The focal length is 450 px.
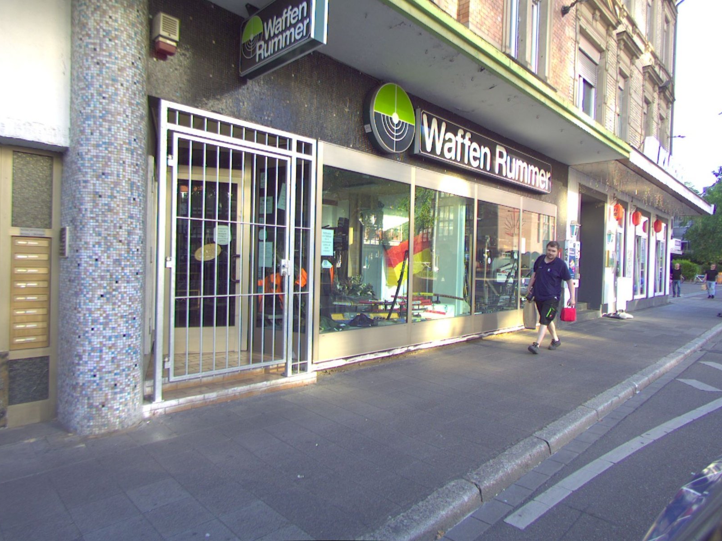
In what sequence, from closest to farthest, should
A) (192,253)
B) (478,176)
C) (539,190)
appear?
(478,176) → (539,190) → (192,253)

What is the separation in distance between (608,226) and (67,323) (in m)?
13.3

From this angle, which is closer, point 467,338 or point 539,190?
point 467,338

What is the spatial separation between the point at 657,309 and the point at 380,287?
39.4 ft

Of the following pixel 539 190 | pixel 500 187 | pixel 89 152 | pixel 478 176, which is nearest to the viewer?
pixel 89 152

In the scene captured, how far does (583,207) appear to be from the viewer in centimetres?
1148

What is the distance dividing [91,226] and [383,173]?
3.57m

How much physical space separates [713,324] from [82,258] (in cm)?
1410

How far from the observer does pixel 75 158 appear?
342 centimetres

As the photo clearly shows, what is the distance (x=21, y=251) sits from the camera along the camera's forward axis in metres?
3.54

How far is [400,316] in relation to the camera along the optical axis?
21.9 feet

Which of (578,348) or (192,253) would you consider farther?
(192,253)

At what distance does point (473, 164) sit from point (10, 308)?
617 cm

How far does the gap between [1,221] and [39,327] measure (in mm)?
876

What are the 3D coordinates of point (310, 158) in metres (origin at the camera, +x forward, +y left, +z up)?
(4.99, 0.57, 1.21)

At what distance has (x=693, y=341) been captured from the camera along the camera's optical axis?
30.0ft

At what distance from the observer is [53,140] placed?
3414 mm

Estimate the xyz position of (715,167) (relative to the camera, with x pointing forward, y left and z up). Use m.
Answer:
(53.50, -40.40, 11.40)

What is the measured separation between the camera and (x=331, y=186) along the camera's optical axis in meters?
13.0

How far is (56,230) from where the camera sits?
12.1 ft

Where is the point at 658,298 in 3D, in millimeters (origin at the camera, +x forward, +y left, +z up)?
(17668, -11261, -1004)

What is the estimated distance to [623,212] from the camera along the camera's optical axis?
14.7 meters

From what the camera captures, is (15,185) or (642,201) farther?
(642,201)
